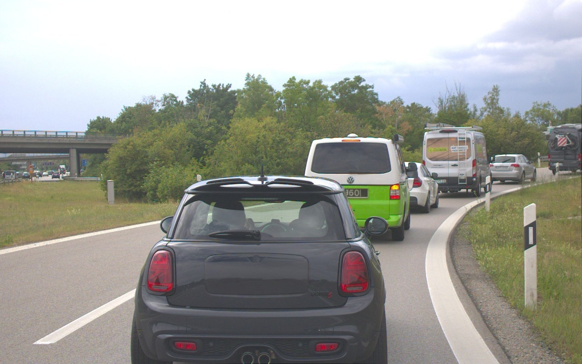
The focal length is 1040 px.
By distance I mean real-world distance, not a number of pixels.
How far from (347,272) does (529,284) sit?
637cm

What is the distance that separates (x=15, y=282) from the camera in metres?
13.1

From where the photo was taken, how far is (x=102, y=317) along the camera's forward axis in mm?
10187

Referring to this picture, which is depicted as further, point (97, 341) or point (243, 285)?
point (97, 341)

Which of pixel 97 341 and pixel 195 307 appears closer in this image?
pixel 195 307

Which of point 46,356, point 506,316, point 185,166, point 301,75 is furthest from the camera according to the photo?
point 301,75

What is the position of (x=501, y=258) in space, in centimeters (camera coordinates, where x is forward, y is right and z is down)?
(1536, 314, 118)

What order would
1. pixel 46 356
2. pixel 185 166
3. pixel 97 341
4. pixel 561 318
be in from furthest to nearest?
1. pixel 185 166
2. pixel 561 318
3. pixel 97 341
4. pixel 46 356

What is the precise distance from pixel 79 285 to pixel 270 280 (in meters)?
6.78

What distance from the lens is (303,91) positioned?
70.8m

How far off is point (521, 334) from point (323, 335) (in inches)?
145

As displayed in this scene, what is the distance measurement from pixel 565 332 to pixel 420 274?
5.07 metres

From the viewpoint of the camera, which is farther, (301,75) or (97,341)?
(301,75)

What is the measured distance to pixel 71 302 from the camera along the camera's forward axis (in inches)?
446

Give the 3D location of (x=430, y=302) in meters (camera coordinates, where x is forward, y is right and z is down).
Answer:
(11.22, 1.53, 1.33)

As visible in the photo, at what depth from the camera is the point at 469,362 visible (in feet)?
26.4

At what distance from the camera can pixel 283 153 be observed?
56621 millimetres

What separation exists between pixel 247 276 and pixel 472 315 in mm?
4241

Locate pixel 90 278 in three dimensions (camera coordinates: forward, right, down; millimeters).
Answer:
(13589, -2601, 1302)

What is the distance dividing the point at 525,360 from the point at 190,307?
3133mm

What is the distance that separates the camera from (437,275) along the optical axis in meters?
14.0

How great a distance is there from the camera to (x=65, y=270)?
14.5 meters

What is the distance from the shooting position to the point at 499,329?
9.90 m
